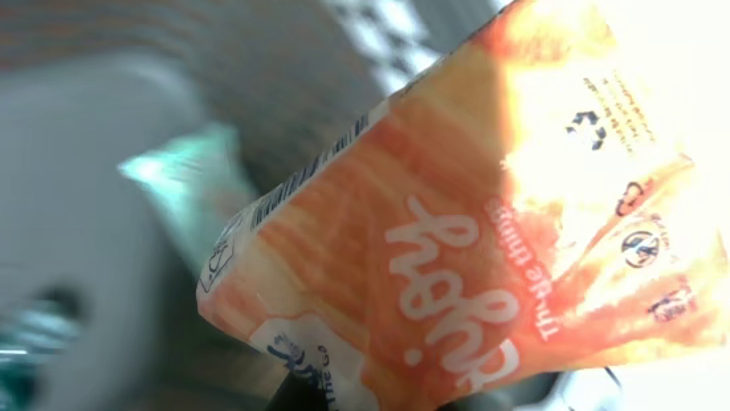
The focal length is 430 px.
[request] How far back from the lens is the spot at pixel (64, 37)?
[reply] 26.7cm
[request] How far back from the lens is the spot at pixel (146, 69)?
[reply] 33.8cm
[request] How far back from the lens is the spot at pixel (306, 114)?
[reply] 30.9cm
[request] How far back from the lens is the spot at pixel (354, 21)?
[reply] 25.4cm
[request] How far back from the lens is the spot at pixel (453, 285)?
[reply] 6.3cm
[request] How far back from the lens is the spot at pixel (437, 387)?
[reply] 6.4cm
